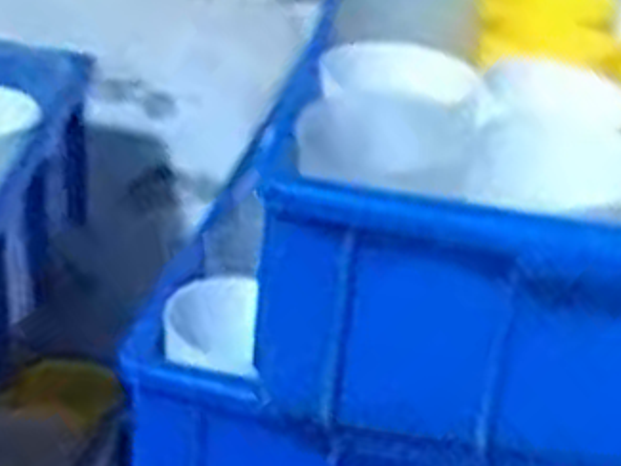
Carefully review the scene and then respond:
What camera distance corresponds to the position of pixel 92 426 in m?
0.917

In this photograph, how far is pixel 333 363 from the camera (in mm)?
525

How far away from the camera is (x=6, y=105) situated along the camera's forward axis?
30.60 inches

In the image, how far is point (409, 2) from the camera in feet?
2.386

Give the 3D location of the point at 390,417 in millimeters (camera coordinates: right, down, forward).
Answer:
(30, 69, 530)

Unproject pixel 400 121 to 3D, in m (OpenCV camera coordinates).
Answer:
(0.034, -0.042, 0.541)

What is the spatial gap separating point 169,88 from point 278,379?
1.463ft

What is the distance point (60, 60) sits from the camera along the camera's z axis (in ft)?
2.755

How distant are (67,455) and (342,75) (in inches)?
17.09

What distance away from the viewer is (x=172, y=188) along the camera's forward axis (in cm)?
98.8

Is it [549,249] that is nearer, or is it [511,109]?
[549,249]

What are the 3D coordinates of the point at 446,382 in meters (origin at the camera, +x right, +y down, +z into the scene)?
(0.050, 0.055, 0.519)

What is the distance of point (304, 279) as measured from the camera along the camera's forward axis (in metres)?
0.515

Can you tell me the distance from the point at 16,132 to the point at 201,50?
227mm

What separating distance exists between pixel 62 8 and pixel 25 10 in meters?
0.031

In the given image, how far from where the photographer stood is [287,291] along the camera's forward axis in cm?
52.3

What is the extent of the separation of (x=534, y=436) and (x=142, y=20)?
51.0 centimetres

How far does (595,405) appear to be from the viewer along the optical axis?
0.520 metres

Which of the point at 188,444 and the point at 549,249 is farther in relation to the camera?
the point at 188,444

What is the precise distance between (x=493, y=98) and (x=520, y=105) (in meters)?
0.011
